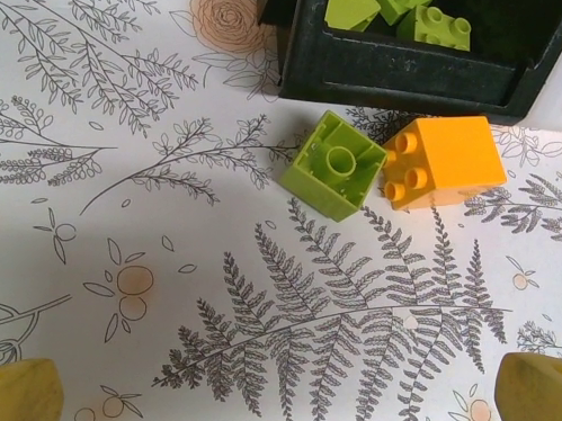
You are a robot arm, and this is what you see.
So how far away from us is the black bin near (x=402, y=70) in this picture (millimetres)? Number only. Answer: 180
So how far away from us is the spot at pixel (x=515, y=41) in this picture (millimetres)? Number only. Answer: 202
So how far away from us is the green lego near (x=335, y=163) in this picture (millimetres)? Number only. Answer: 184
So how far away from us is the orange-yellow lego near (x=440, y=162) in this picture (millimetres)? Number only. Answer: 181
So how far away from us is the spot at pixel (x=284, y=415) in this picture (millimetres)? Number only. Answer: 163
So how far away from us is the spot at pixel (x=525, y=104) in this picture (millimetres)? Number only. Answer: 201
